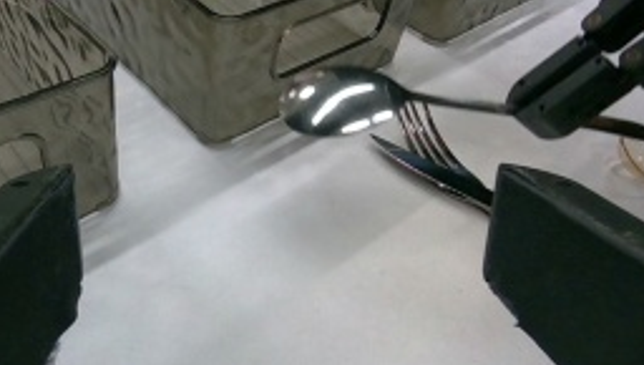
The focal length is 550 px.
Relative to the camera, the spoon located at 338,101 sits at a depth of 22 centimetres.
Between point 260,190 and point 617,250, the one closer to the camera is point 617,250.
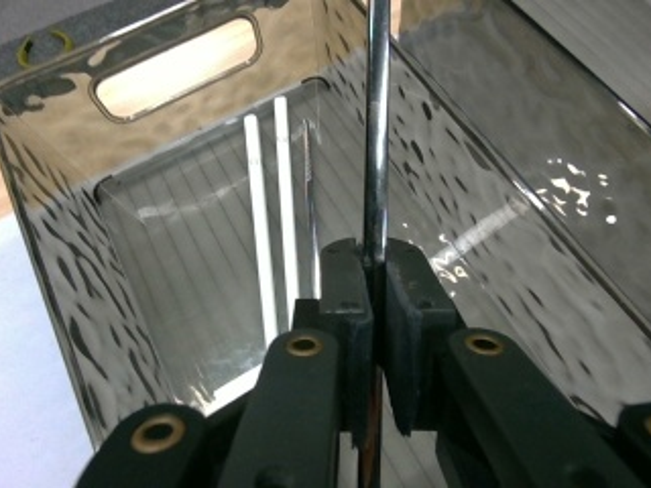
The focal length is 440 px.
Relative to the camera, point 464,98 sits at a depth of 24 centimetres.
Between point 82,312 and point 491,76, the one closer to the camera is point 82,312.
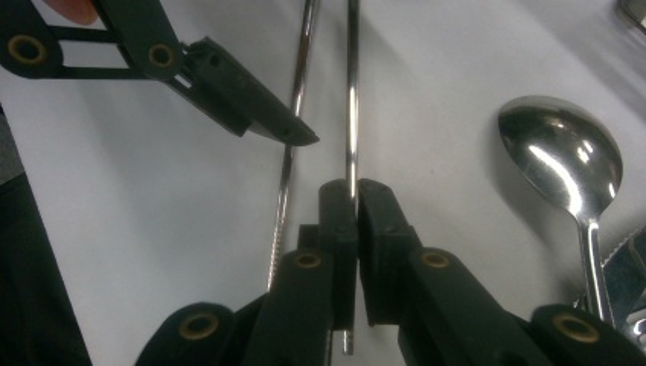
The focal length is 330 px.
Relative to the camera, the spoon located at 561,156 sits at a depth of 12 centimetres.
Between point 143,32 and point 113,174, the one closer to the camera is point 143,32.
